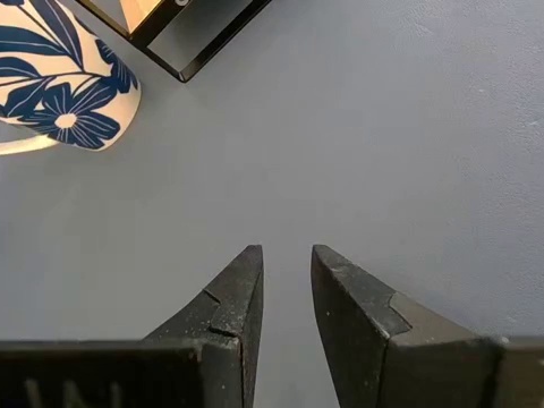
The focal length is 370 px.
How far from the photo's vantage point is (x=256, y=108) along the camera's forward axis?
0.202 metres

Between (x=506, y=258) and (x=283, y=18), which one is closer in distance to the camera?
(x=506, y=258)

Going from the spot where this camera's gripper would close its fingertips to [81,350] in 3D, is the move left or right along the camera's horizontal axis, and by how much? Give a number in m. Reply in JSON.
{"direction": "left", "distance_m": 0.025}

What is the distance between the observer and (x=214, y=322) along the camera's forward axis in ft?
0.205

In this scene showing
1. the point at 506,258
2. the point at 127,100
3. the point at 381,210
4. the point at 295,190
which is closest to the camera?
the point at 506,258

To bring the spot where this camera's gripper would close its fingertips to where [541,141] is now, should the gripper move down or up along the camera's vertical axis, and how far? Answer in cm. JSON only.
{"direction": "up", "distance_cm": 3.8}

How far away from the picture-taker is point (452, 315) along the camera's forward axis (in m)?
0.119

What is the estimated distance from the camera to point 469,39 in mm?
148

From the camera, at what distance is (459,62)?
0.482ft

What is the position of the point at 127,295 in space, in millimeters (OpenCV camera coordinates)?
(-83, 52, 209)

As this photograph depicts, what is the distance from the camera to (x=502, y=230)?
0.393ft

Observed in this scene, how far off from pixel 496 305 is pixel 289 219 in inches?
3.29

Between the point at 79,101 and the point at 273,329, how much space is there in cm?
18.7

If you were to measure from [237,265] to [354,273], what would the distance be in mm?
27

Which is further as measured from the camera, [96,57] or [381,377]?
[96,57]

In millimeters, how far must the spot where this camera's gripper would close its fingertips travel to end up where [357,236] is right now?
45

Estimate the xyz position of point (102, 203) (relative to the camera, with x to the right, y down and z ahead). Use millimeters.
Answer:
(-120, 0, 257)

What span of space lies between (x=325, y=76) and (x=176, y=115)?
0.108 m

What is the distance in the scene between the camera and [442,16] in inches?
6.24

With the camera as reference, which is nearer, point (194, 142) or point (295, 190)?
point (295, 190)

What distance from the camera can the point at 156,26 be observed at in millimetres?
206

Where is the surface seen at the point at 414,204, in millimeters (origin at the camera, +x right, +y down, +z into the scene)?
(52, 0, 138)

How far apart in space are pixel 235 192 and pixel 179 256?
4.6 cm

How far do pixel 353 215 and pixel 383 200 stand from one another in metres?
0.013

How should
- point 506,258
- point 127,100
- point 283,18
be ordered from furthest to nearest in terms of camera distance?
1. point 127,100
2. point 283,18
3. point 506,258

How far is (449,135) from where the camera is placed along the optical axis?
13.9cm

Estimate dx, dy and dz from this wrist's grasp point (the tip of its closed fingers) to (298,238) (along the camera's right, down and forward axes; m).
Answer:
(0.004, -0.003, 0.051)
